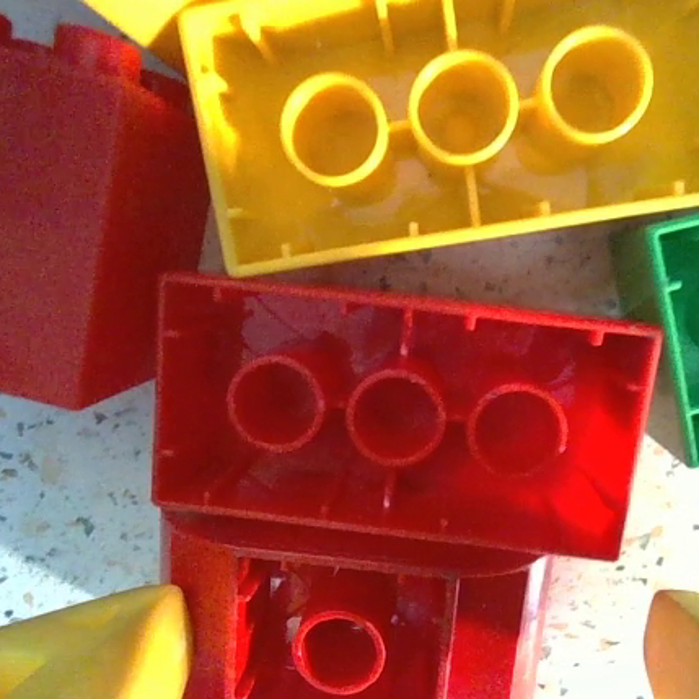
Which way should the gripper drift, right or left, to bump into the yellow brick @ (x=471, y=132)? right
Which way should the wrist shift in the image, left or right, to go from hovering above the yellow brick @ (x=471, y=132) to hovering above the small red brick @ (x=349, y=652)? left
